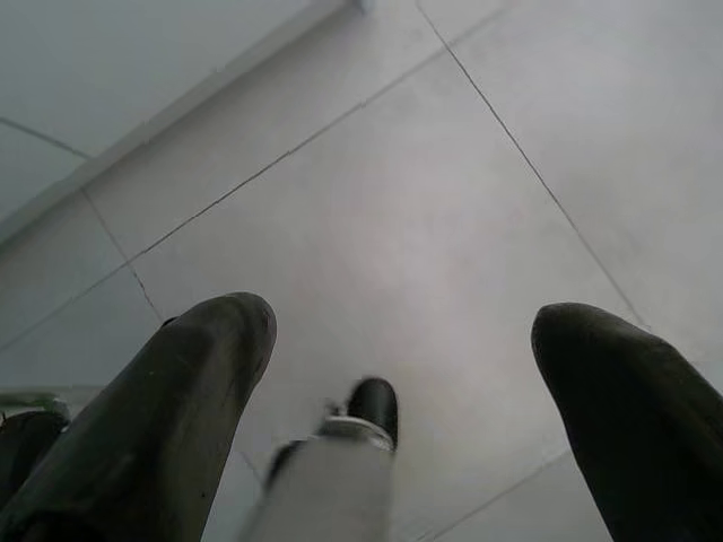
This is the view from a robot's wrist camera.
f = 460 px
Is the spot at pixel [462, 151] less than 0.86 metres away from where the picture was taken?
Yes
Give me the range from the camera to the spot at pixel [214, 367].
0.071 metres
